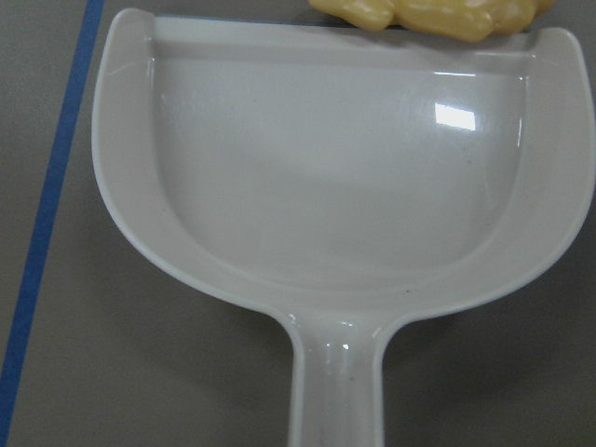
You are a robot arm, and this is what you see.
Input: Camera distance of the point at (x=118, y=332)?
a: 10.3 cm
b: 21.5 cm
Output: b
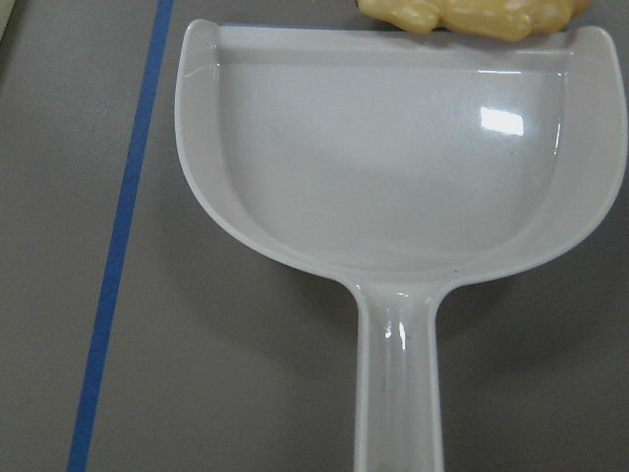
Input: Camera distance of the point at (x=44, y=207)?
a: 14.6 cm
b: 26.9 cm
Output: b
